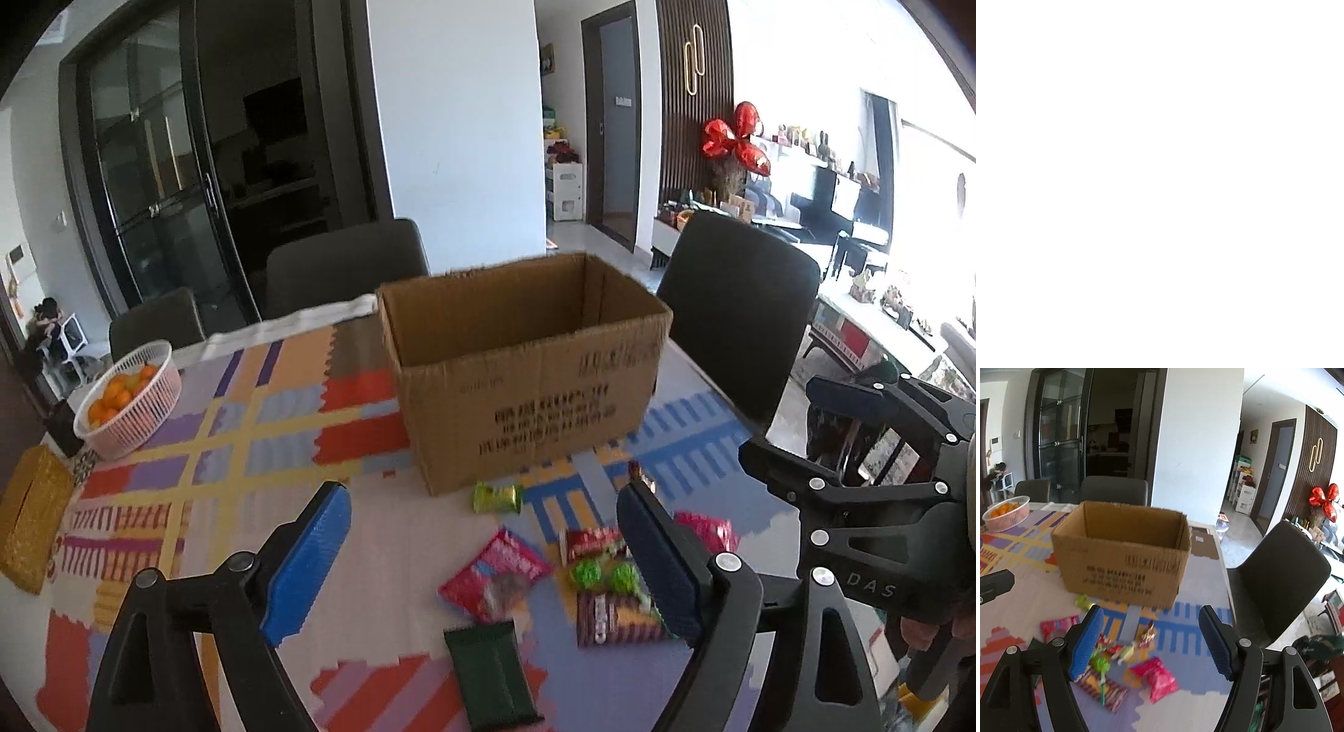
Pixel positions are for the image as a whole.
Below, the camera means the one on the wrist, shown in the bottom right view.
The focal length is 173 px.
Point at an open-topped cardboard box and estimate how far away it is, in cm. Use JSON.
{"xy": [1120, 558], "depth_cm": 26.1}
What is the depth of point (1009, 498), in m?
1.487
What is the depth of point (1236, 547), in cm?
202.2
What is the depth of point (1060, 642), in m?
0.071
